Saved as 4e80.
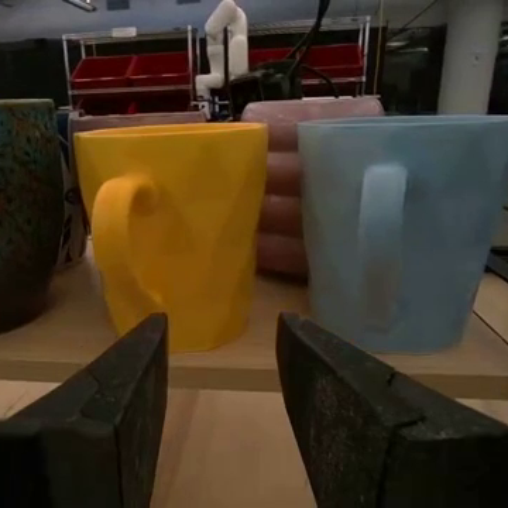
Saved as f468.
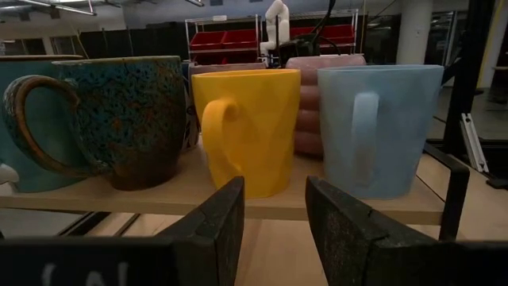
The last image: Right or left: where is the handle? right
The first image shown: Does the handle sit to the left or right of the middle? right
